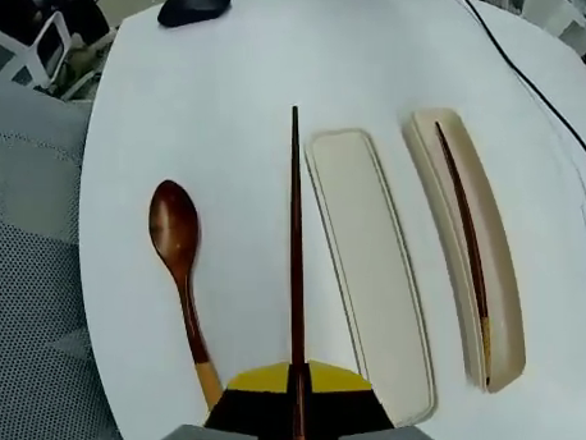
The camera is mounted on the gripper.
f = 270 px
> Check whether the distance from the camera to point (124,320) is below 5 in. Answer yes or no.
no
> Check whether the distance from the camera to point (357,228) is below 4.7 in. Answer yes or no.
no
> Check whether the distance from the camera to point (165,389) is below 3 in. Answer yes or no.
no
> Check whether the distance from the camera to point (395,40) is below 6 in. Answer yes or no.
no
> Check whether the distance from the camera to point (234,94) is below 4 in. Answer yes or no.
no
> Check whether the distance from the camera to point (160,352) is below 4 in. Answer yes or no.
no
